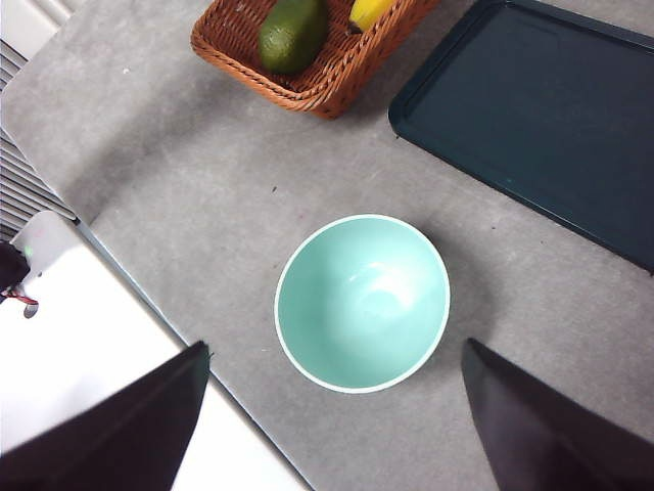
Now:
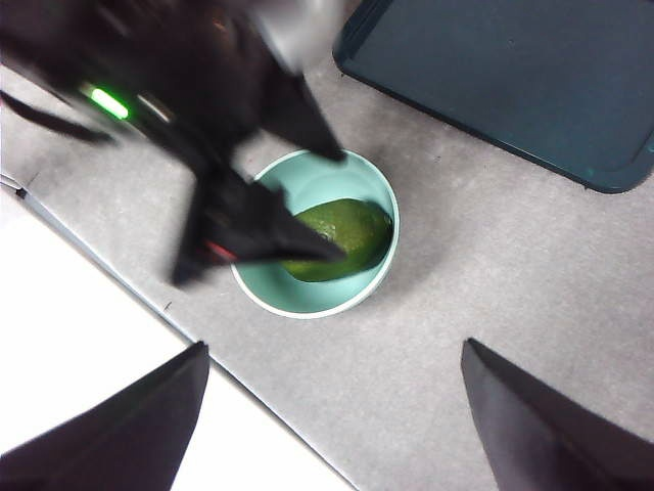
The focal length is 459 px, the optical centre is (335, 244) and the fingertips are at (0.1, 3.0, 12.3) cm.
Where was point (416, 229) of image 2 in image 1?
[466, 302]
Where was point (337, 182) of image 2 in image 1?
[385, 250]
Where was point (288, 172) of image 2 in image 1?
[337, 238]
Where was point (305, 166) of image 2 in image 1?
[353, 232]
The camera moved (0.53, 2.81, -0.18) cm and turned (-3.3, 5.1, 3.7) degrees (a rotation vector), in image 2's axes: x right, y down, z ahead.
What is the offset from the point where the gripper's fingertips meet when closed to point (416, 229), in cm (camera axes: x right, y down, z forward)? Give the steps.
Match in image 1: (466, 302)
Lens distortion: small
Without the rotation = (466, 302) rotated by (3.3, -5.1, -3.7) degrees = (425, 267)
Disparity in y = 267 − 229 = 38 px
Pixels from centre = 267 − 244 = 23 px
Depth = (focal length × move down − pixels from centre × move ahead) / disparity = (459 × 2.81 − 23 × (-0.18)) / 38 = (1289.79 − (-4.14)) / 38 = 1293.93 / 38 = 34.1 cm
Right of the camera = (x − centre x) × depth / focal length = (416 − 335) × 34.1 / 459 = 6.0 cm
Down from the camera = (y − centre y) × depth / focal length = (229 − 244) × 34.1 / 459 = -1.1 cm
From the fingertips = (right, down, depth) − fingertips = (6.0, -1.1, 34.1) − (0.1, 3.0, 12.3) = (5.9, -4.1, 21.8) cm
Is that point where the fingertips would close? no
